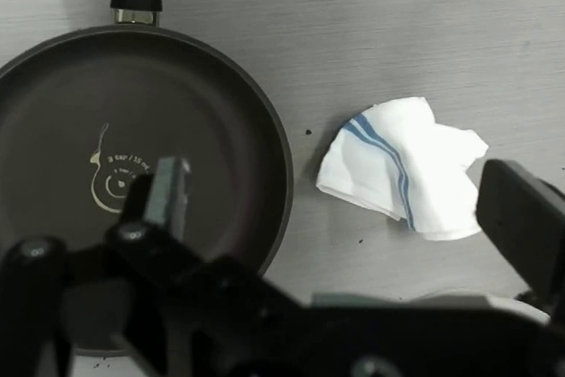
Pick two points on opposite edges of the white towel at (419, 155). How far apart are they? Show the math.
Real span ≈ 11.4 cm
Endpoints: (391, 217), (435, 121)
Apparent span = √((435 − 391)² + (217 − 121)²) = 106 px
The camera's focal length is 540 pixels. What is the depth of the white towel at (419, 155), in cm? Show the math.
Distance = focal length × real span ÷ apparent span = 540 × 11.4 ÷ 106 = 58.1 cm
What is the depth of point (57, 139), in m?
0.511
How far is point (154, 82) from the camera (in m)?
0.518
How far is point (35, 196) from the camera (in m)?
0.519
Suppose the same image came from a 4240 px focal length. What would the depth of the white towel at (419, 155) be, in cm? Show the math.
Distance = focal length × real span ÷ apparent span = 4240 × 11.4 ÷ 106 = 456.0 cm
